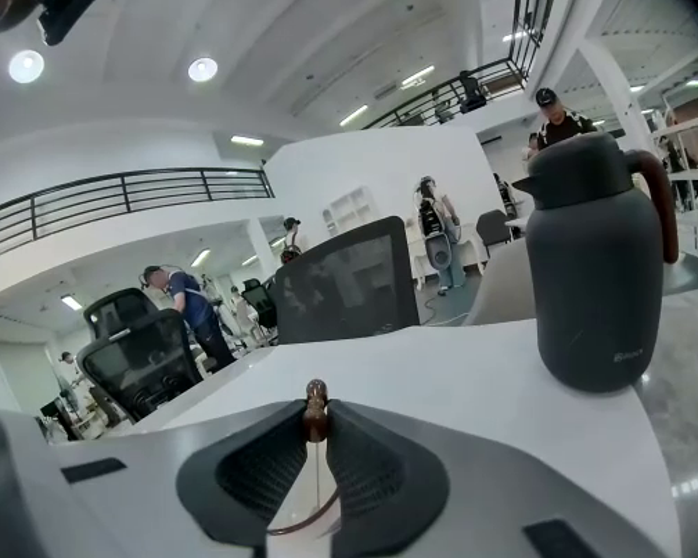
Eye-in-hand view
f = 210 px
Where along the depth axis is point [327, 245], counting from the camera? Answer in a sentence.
As far as I can tell, point [327, 245] is 0.60 m from the camera.
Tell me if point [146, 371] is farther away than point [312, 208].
No.
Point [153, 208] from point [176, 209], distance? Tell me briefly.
The straight-line distance between point [153, 208] and point [176, 209] is 0.39 m.
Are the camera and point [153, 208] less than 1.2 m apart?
No.
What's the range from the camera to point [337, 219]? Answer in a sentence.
Seen from the camera, point [337, 219] lies at a depth of 3.71 m.
